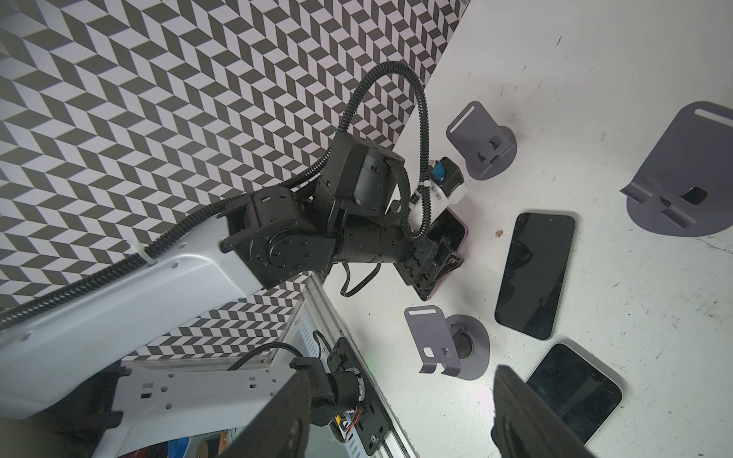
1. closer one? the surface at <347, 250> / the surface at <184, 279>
The surface at <184, 279> is in front.
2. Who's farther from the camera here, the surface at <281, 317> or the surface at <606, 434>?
My answer is the surface at <281, 317>.
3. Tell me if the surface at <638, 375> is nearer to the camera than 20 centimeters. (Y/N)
N.
